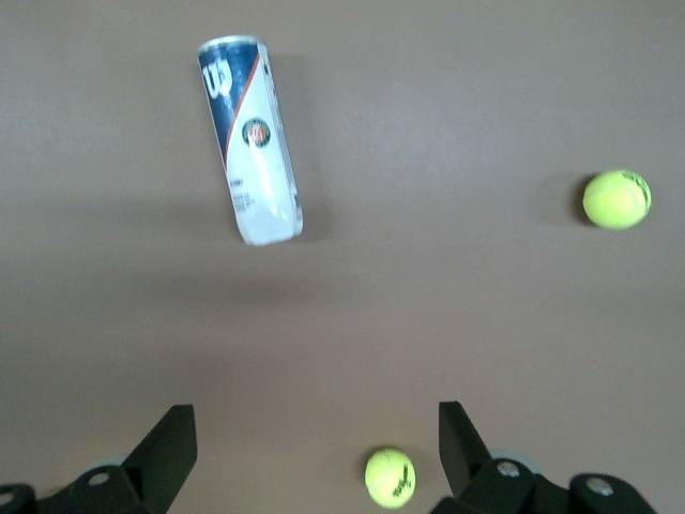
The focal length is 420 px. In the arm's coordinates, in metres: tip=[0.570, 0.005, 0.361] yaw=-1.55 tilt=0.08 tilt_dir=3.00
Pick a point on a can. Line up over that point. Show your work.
Can: pixel (233, 61)
Going straight down, the gripper lands at: (337, 249)
Error right in the picture ≈ -0.098 m
Error up in the picture ≈ 0.205 m
Picture right, in the arm's axes = (cos(yaw), sin(yaw)) = (cos(-1.55), sin(-1.55)) = (0.021, -1.000)
Picture up, in the arm's axes = (-sin(yaw), cos(yaw)) = (1.000, 0.021)
Move = error right × picture right + error up × picture up = -0.098 × (0.021, -1.000) + 0.205 × (1.000, 0.021) = (0.203, 0.102) m
New position = tip + move = (0.570, 0.005) + (0.203, 0.102) = (0.773, 0.107) m
Distance to move = √(0.203² + 0.102²) = 0.227 m
Lined up to begin with (within 0.02 m)? 0.227 ≥ 0.02, so no
